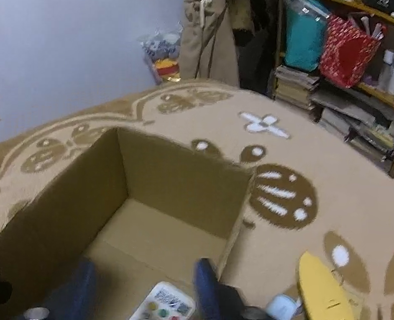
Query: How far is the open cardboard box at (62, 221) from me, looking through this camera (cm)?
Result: 20.2
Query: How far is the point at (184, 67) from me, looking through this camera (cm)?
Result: 123.5
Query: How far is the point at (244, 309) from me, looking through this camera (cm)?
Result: 7.6
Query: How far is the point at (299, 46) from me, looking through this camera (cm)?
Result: 95.6
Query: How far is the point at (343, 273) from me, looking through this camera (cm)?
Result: 25.0
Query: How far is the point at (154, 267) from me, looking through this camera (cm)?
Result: 24.4
